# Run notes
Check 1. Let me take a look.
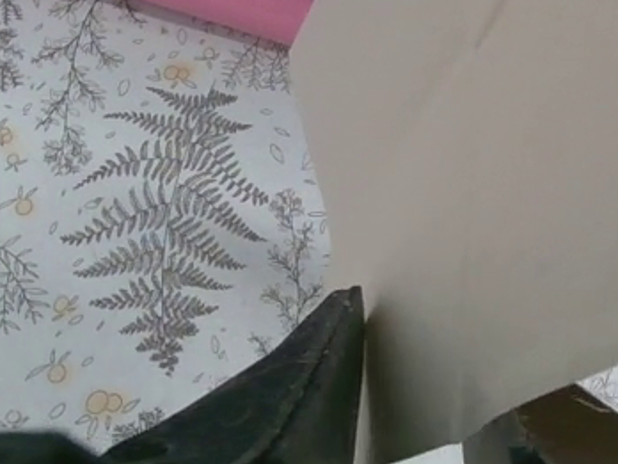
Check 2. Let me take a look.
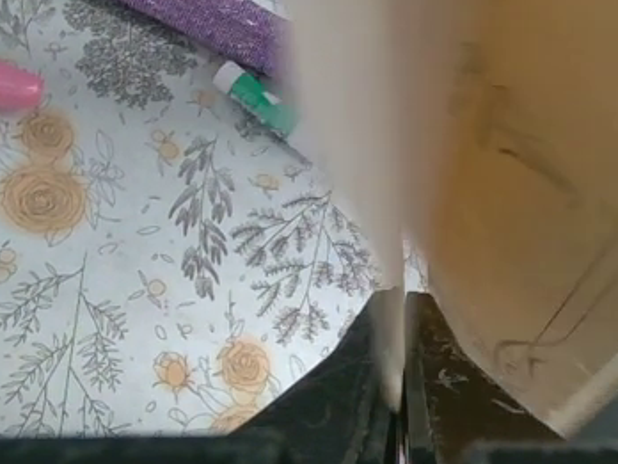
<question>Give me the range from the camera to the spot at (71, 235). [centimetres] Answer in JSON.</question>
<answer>{"result_cm": 43.1}</answer>
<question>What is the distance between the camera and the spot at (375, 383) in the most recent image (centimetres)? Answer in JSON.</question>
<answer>{"result_cm": 9.8}</answer>
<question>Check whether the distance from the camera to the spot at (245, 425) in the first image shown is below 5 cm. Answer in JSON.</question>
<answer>{"result": false}</answer>
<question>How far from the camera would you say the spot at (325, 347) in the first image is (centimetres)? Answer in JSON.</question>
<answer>{"result_cm": 11.1}</answer>
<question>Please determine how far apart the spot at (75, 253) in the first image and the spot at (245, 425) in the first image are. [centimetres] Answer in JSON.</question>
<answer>{"result_cm": 34.0}</answer>
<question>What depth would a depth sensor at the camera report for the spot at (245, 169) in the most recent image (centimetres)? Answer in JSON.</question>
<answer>{"result_cm": 48.6}</answer>
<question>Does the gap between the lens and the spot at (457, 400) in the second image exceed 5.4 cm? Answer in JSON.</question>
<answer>{"result": true}</answer>
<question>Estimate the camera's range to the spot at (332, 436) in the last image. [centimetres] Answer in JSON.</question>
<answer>{"result_cm": 8.0}</answer>
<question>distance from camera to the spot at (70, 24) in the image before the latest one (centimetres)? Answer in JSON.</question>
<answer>{"result_cm": 44.7}</answer>
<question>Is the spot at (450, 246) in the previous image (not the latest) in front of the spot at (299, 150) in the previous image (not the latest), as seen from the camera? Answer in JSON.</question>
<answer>{"result": true}</answer>
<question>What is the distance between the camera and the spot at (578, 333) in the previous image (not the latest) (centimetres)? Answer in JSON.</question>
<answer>{"result_cm": 8.9}</answer>
